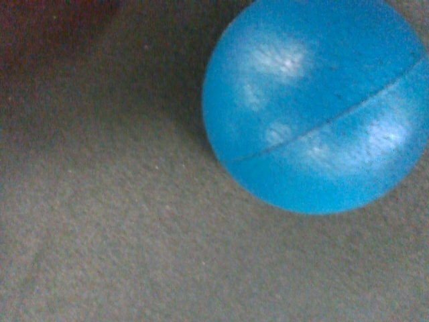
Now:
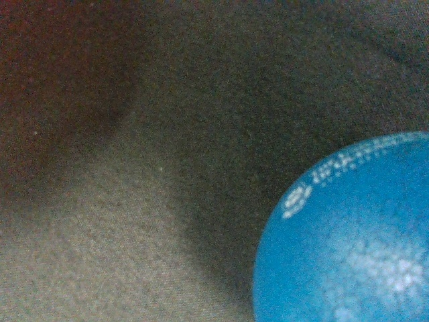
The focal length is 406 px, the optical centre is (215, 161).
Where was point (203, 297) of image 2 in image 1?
[176, 143]
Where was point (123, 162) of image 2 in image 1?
[119, 42]
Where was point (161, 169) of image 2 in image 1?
[146, 46]
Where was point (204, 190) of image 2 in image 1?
[179, 64]
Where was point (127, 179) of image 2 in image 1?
[121, 55]
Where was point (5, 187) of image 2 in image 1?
[31, 58]
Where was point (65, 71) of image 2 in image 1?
out of view
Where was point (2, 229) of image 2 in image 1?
[28, 89]
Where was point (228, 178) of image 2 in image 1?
[197, 56]
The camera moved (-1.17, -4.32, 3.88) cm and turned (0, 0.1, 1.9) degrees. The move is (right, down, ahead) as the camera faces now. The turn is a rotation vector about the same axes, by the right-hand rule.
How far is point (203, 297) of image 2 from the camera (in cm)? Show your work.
Same point in image 1: (176, 143)
Lens distortion: small
Corrected for the turn = (176, 143) rotated by (0, -0.1, -1.9) degrees = (175, 144)
Parallax in y = 144 − 297 = -153 px
Pixels from centre = 144 − 161 = -17 px
Depth = (focal length × move down − pixels from centre × move ahead) ÷ parallax = (406 × (-4.32) − (-17) × 3.88) ÷ (-153) = (-1753.92 − (-65.96)) ÷ (-153) = -1687.96 ÷ (-153) = 11.0 cm
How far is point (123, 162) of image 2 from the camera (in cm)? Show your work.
Same point in image 1: (119, 42)
Lens distortion: small
Corrected for the turn = (119, 42) rotated by (0, -0.1, -1.9) degrees = (114, 45)
Parallax in y = 45 − 162 = -117 px
Pixels from centre = 45 − 161 = -116 px
Depth = (focal length × move down − pixels from centre × move ahead) ÷ parallax = (406 × (-4.32) − (-116) × 3.88) ÷ (-117) = (-1753.92 − (-450.08)) ÷ (-117) = -1303.84 ÷ (-117) = 11.1 cm
